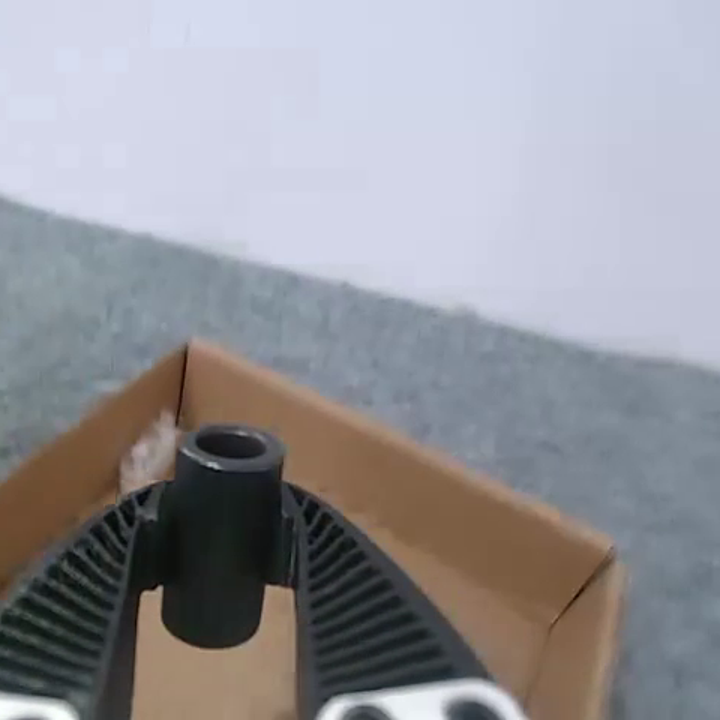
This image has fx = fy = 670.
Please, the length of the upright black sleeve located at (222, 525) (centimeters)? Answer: 3.8 centimeters.
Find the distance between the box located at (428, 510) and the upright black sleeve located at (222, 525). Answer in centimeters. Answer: 13.6 centimeters.
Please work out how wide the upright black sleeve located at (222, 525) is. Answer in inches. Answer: 0.8 inches.
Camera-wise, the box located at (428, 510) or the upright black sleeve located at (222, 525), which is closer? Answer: The upright black sleeve.
